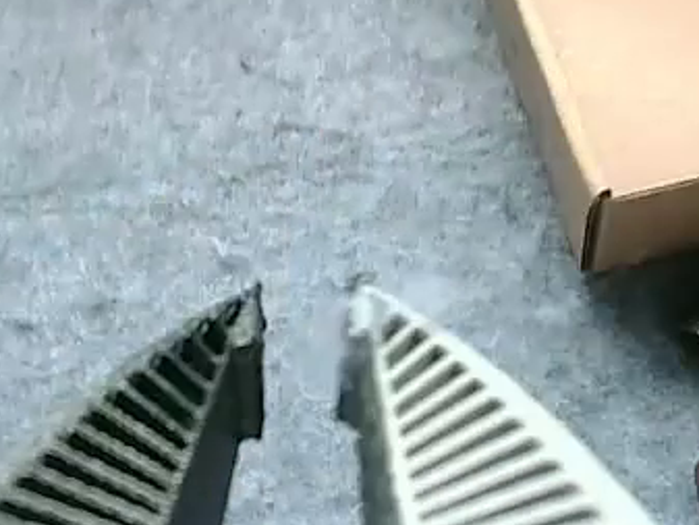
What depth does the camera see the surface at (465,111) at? 27.7 centimeters
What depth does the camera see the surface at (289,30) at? 29.9 centimeters
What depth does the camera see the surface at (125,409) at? 10.8 centimeters
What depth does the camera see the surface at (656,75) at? 26.8 centimeters
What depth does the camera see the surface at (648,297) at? 24.7 centimeters
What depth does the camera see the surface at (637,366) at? 24.2 centimeters
